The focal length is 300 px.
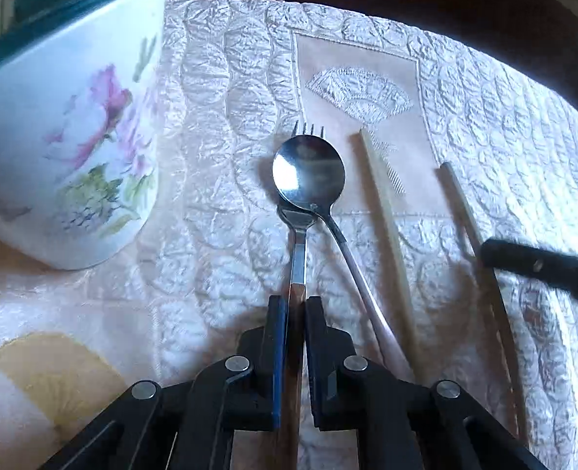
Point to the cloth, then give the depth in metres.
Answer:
(517, 120), 0.227 metres

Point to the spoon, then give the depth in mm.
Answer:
[309,174], 155 mm

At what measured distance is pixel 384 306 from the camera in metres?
0.135

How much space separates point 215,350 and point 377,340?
0.233 feet

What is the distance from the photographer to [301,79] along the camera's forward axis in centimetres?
18.1

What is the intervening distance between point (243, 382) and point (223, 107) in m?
0.155

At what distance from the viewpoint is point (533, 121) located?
0.234 metres

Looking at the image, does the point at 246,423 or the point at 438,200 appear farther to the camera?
the point at 438,200

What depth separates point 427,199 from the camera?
17.3 cm

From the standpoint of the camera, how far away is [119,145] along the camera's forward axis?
0.082 meters

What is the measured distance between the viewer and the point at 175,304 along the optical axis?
0.121 meters

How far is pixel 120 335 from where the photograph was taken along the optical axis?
10.9cm

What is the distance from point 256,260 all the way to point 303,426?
76 millimetres

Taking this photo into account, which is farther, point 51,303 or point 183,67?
point 183,67

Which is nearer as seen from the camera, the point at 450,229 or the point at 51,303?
the point at 51,303

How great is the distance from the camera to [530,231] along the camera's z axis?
18.4 cm

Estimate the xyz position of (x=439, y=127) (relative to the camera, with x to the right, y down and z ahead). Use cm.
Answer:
(11.5, -8.3, 20.1)

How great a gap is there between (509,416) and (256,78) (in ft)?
0.853

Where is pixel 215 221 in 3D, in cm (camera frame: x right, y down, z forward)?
(-3.6, -0.6, 14.2)
